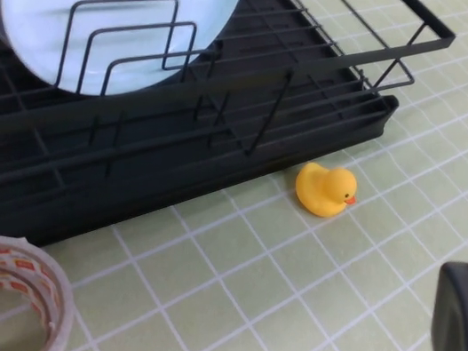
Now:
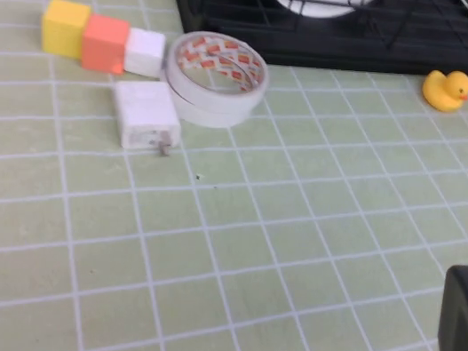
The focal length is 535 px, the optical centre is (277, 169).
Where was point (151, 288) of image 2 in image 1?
out of view
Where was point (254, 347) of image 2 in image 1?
out of view
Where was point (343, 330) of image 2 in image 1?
out of view
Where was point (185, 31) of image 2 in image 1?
out of view
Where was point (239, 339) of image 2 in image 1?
out of view
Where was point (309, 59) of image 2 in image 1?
[135, 203]
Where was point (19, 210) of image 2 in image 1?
out of view
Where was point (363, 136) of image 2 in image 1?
[236, 311]
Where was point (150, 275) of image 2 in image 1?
out of view
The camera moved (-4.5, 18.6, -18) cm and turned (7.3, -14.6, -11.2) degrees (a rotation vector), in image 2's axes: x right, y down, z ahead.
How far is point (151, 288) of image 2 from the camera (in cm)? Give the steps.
In image 1: out of view, so can't triangulate
Depth by eye ≈ 36.8 cm
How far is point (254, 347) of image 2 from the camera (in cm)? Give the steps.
In image 1: out of view, so can't triangulate
Depth by eye ≈ 36.1 cm
